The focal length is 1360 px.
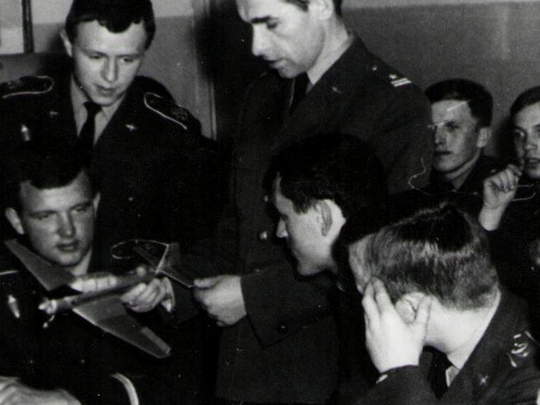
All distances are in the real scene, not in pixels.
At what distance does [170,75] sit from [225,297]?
8.65 feet

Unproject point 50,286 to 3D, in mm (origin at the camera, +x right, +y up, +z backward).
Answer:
(-513, -197, -3165)

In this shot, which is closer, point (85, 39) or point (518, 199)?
point (85, 39)

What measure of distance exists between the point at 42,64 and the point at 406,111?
1.23 m

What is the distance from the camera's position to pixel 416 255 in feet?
7.62

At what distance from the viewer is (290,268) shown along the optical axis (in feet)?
9.55

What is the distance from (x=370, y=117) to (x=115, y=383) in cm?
84

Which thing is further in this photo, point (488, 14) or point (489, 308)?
point (488, 14)

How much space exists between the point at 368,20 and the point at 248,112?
1.96m

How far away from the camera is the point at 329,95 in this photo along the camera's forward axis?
2.92 metres

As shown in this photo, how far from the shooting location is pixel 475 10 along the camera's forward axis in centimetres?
461

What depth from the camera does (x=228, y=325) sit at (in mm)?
3063

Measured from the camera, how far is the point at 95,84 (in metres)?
3.25

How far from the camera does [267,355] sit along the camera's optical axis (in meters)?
3.02

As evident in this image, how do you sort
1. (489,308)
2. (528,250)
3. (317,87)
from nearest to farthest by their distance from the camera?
(489,308), (317,87), (528,250)

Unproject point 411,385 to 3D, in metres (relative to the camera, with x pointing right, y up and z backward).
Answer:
(0.22, -0.29, -2.14)

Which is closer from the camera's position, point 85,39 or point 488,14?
point 85,39

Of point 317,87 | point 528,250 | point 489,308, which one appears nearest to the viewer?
point 489,308

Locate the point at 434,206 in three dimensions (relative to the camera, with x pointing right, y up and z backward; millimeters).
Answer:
(289, -8, -2410)

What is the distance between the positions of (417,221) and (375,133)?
57 cm

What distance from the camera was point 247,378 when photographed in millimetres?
3052

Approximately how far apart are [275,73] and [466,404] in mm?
1027

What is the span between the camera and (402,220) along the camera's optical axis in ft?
7.81
